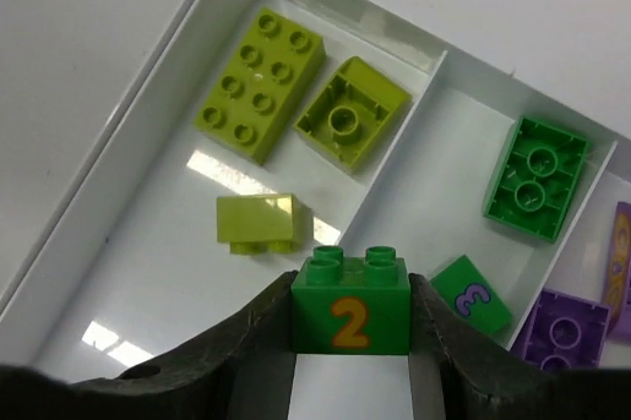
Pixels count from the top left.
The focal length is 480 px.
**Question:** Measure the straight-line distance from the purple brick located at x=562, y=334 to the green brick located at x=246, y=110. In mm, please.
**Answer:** 167 mm

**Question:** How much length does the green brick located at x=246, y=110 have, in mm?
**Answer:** It's 62 mm long.

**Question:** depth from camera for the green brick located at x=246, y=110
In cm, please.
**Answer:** 21.3 cm, roughly.

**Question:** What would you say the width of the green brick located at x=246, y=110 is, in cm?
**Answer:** I'd say 3.5 cm.

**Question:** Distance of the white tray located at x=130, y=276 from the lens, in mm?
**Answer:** Looks like 227 mm.

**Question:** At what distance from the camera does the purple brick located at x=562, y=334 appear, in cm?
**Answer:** Maybe 20.0 cm.

